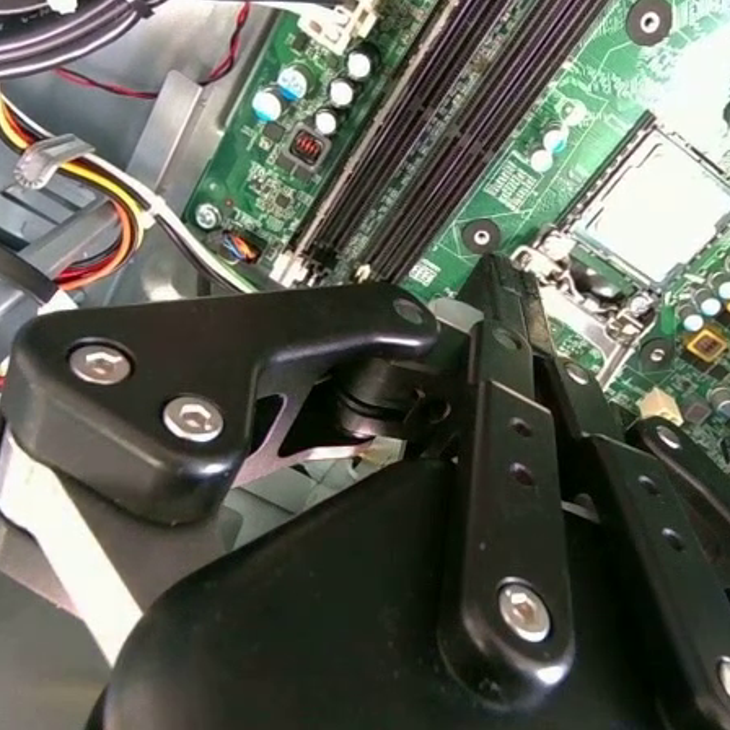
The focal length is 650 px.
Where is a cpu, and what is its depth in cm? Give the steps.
Pixel: (660, 206)
Edges: (616, 264), (700, 159)
Size in the image = √((700 - 616)² + (264 - 159)²) = 134 px
Physical size ≈ 3.8 cm
Depth = focal length · physical size / size in the image = 650 · 3.8 / 134 = 18.4 cm
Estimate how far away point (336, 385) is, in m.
0.110
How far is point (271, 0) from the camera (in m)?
0.130
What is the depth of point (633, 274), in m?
0.204
